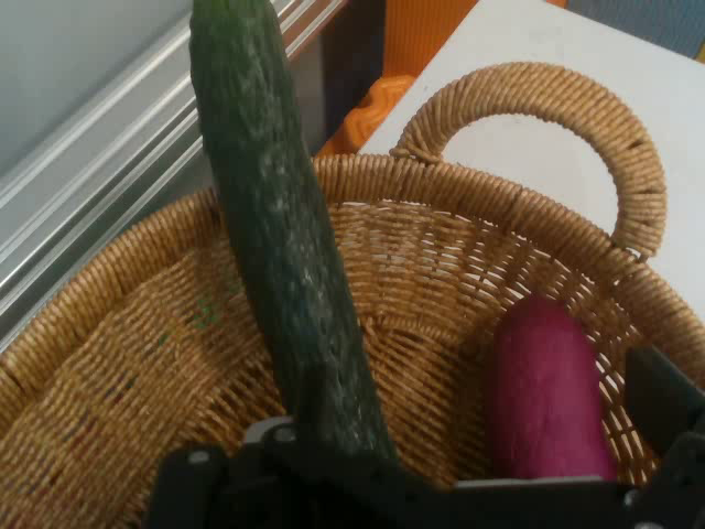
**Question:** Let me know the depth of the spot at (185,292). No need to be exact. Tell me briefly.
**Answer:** The depth of the spot at (185,292) is 0.29 m.

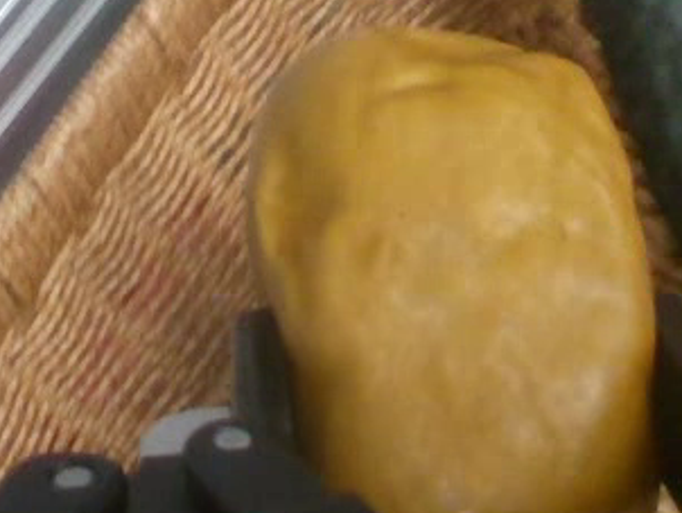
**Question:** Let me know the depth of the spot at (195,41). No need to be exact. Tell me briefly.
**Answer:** The depth of the spot at (195,41) is 0.33 m.

